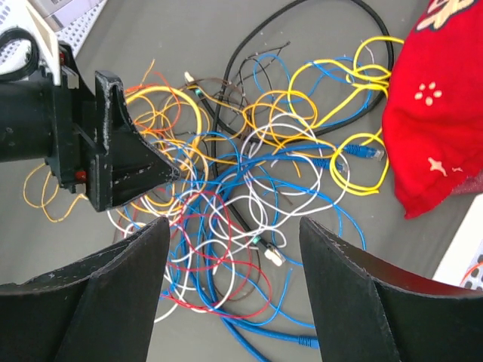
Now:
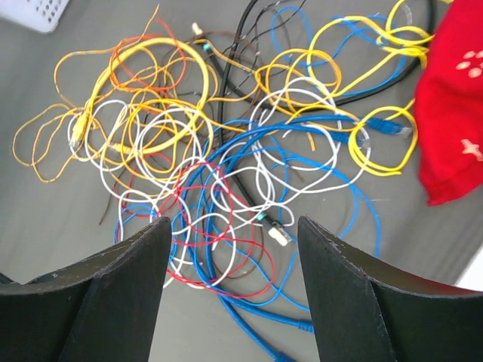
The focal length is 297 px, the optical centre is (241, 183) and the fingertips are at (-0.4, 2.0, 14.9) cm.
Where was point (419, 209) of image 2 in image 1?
[398, 223]
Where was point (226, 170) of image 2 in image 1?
[222, 199]
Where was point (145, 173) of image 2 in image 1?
[147, 207]
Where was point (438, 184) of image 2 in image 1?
[411, 199]
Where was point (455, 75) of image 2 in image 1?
[413, 103]
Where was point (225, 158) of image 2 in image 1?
[220, 188]
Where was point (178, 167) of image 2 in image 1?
[177, 199]
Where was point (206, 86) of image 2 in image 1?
[199, 126]
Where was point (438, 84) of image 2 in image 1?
[400, 112]
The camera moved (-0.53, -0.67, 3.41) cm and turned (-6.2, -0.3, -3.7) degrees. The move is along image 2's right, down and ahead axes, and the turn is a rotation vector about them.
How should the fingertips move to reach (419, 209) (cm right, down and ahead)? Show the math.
In image 1: (398, 223)
Lens distortion: small
With the camera's turn undone = (398, 223) rotated by (6.2, 0.3, 3.7) degrees = (396, 201)
Parallax in x = 396 - 419 = -23 px
Pixels from centre = 396 - 241 = 155 px
Depth = (focal length * move right - pixels from centre * move ahead) / parallax = (297 * (-0.53) - 155 * 3.41) / (-23) = (-157.41 - 528.55) / (-23) = -685.96 / (-23) = 29.8 cm
Right of the camera ~ 18.1 cm
Down from the camera ~ 2.6 cm
From the fingertips = (right, down, depth) - fingertips = (18.1, 2.6, 29.8) - (-0.4, 2.0, 14.9) = (18.5, 0.6, 14.9) cm
Between the fingers? no
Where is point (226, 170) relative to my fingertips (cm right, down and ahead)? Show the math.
In image 1: (222, 199)
Lens distortion: small
With the camera's turn undone = (222, 199) rotated by (6.2, 0.3, 3.7) degrees = (224, 166)
Parallax in y = 166 - 170 = -4 px, too small to triangulate
Depth ~ 34.4 cm
Right of the camera = (x - centre x) * depth / focal length = (226 - 241) * 34.4 / 297 = -1.7 cm
Down from the camera = (y - centre y) * depth / focal length = (170 - 183) * 34.4 / 297 = -1.5 cm
From the fingertips = (right, down, depth) - fingertips = (-1.7, -1.5, 34.4) - (-0.4, 2.0, 14.9) = (-1.3, -3.5, 19.5) cm
Between the fingers? no
